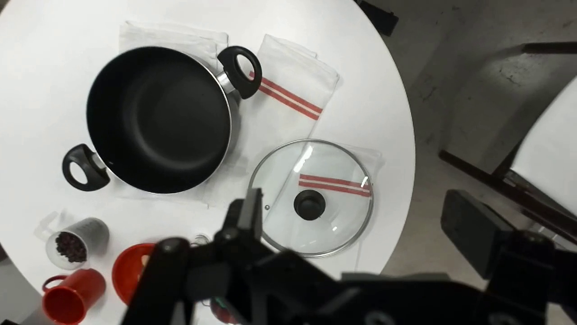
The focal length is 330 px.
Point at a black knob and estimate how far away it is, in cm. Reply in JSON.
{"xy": [309, 200], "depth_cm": 60.6}
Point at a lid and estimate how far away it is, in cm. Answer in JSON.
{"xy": [311, 176], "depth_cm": 65.4}
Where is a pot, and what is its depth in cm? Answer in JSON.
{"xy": [163, 118], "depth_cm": 64.1}
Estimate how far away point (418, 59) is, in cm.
132.5
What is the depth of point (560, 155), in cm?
90.9
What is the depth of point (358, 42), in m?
0.591
